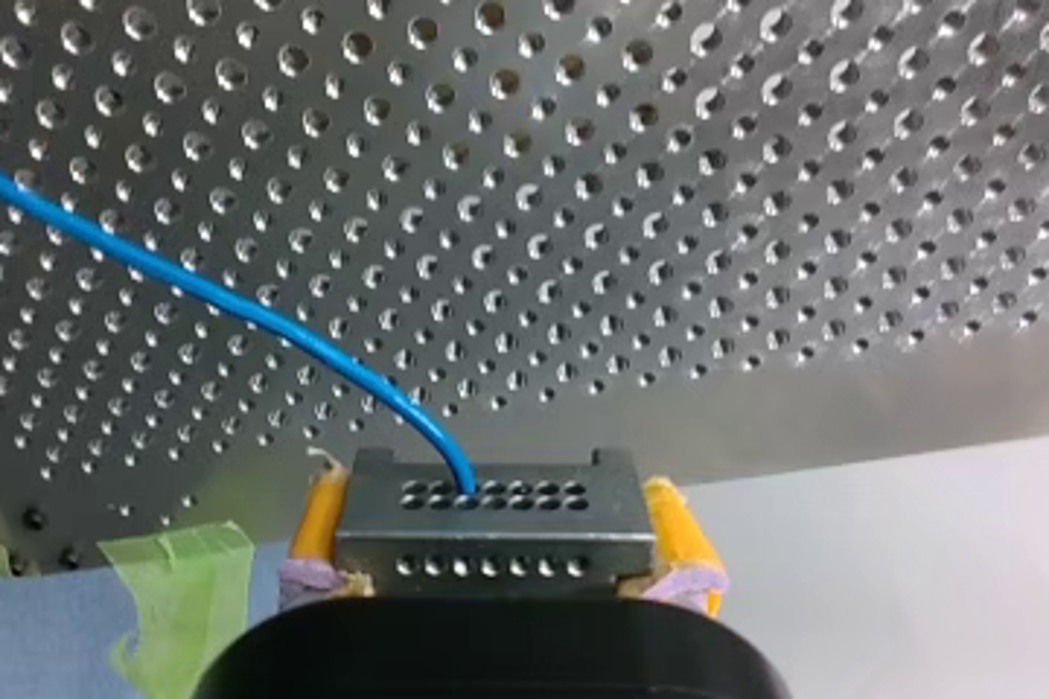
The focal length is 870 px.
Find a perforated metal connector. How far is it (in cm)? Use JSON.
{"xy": [546, 534], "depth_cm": 11.2}
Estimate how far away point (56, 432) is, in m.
0.368
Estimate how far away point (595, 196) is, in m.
0.293
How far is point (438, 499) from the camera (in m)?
0.120
